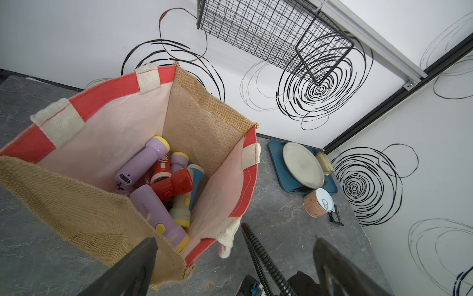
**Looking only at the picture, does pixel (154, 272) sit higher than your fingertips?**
no

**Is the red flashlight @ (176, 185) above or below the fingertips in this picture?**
above

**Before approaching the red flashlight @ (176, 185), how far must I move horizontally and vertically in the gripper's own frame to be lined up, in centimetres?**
left 11.3, down 11.4

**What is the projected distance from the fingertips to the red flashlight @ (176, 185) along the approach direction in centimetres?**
19.3

